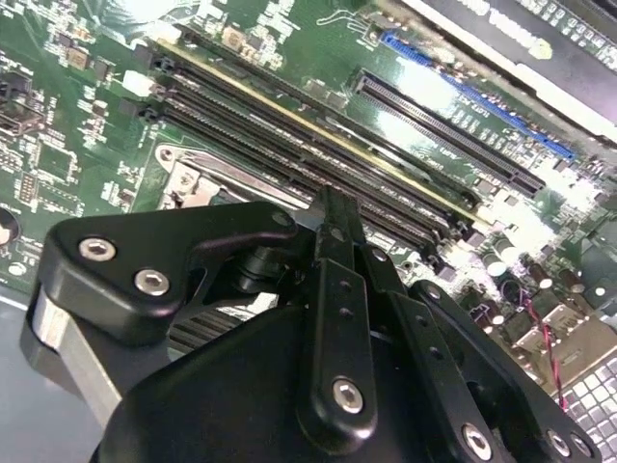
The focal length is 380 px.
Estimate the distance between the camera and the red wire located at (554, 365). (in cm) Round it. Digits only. 17
